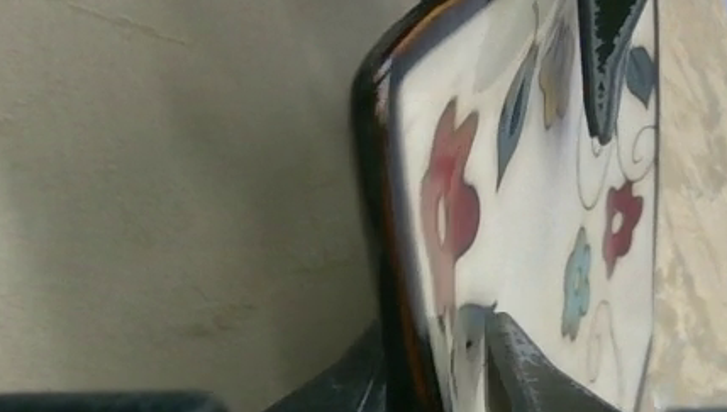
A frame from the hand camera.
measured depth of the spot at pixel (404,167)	9.9 cm
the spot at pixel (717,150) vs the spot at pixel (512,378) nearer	the spot at pixel (512,378)
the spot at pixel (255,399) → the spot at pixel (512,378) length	13.2 cm
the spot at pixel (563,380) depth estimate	9.9 cm
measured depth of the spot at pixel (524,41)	14.4 cm
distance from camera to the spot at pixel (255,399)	21.7 cm
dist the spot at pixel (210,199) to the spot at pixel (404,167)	13.4 cm
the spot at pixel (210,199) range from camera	22.4 cm
